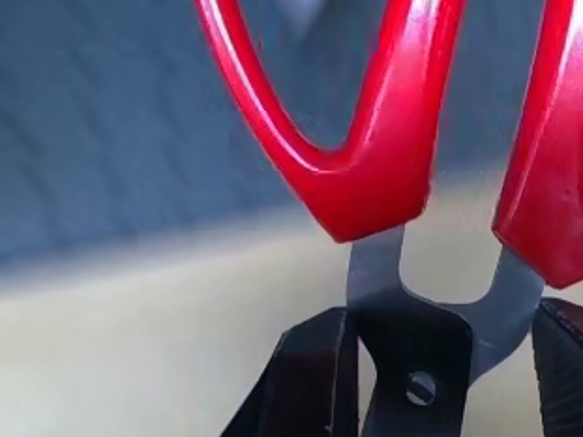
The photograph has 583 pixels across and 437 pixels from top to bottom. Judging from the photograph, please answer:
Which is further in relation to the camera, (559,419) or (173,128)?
(173,128)

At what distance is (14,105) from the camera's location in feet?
0.861

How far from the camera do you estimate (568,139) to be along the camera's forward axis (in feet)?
0.247

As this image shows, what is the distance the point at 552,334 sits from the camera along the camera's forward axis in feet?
0.274

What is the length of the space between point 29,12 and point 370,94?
7.53 inches

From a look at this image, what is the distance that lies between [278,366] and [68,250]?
244mm

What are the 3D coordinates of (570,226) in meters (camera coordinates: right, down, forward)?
(0.032, 0.001, 0.081)

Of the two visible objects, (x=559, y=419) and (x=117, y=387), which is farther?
(x=117, y=387)

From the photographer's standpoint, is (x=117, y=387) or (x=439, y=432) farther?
(x=117, y=387)

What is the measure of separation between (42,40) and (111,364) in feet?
0.376

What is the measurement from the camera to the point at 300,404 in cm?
7.3

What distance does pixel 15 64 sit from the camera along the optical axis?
252mm

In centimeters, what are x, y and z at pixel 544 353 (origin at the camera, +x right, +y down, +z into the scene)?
(3.1, 1.6, 8.6)

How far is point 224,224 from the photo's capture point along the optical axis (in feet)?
1.032

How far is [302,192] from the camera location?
87 mm

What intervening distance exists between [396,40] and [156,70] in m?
0.201

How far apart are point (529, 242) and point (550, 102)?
0.018 m

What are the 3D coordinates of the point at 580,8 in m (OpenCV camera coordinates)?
(0.028, -0.020, 0.070)

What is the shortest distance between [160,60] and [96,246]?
8.6cm

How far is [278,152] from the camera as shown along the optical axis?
86 mm

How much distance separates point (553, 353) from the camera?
0.272 feet
